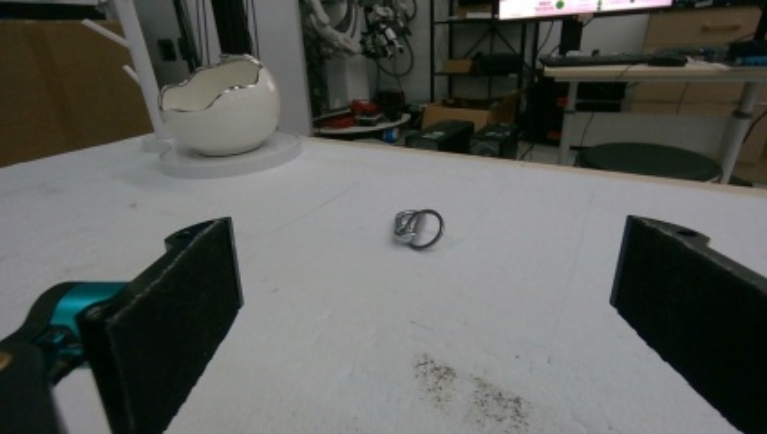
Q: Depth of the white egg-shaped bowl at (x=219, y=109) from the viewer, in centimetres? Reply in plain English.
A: The white egg-shaped bowl at (x=219, y=109) lies at roughly 40.6 centimetres from the camera.
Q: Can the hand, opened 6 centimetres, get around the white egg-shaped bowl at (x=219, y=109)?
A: No.
